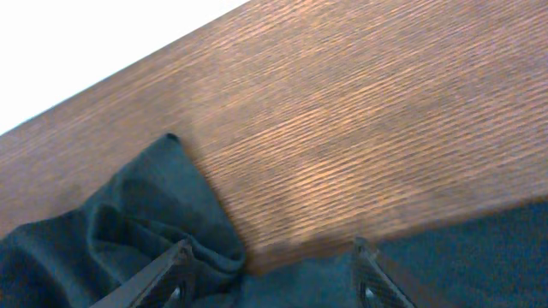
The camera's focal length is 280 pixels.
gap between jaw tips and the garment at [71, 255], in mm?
Around 142 mm to the garment at [71, 255].

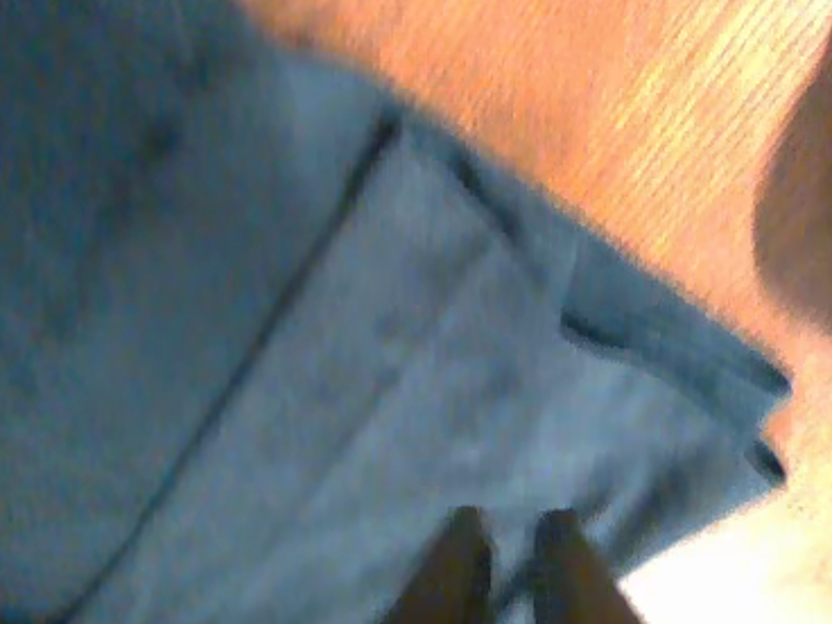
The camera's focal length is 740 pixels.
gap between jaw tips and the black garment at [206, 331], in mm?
Around 152 mm to the black garment at [206, 331].

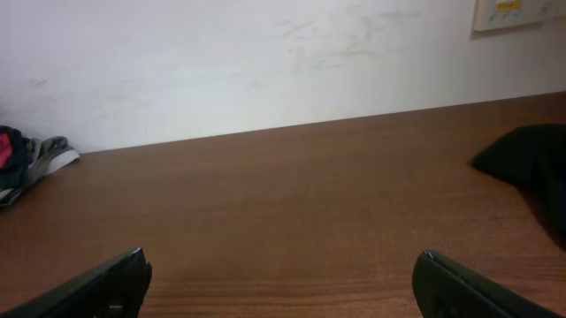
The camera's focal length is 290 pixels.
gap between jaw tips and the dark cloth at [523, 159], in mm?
Around 428 mm to the dark cloth at [523, 159].

